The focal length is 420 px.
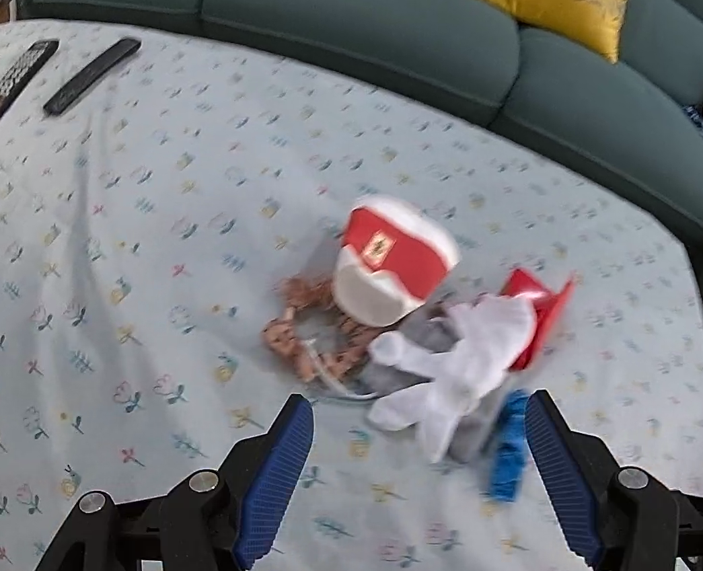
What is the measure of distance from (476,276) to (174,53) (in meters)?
0.445

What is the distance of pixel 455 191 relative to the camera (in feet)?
1.276

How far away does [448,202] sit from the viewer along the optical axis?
1.246ft

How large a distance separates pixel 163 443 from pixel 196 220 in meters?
0.171

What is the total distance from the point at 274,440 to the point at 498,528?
0.706 feet

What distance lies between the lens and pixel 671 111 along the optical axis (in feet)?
2.601

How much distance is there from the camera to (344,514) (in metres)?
0.225

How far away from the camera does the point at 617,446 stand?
27.6 cm

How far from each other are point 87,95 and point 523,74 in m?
0.781

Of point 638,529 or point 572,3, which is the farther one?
point 572,3

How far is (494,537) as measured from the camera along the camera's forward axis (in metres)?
0.229

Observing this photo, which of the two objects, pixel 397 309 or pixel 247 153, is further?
pixel 247 153

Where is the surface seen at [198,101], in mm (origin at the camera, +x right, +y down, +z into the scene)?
(-168, -191, 387)

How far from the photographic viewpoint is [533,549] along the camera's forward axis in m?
0.226

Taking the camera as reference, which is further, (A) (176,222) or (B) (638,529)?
(A) (176,222)

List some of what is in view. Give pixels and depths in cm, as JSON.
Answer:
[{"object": "flowered cloth", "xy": [79, 268], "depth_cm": 27.1}, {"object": "red-and-white paper container", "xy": [395, 255], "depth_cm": 28.8}, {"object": "red packet", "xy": [540, 302], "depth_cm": 28.9}, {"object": "blue crumpled wad", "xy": [506, 451], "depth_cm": 24.9}, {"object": "crumpled white glove", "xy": [463, 370], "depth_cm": 25.0}, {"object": "teal sofa", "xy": [348, 6], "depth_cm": 71.5}]

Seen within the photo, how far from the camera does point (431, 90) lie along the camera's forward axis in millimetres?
758

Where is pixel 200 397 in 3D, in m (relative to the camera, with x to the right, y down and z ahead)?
(-0.098, 0.070, 0.247)
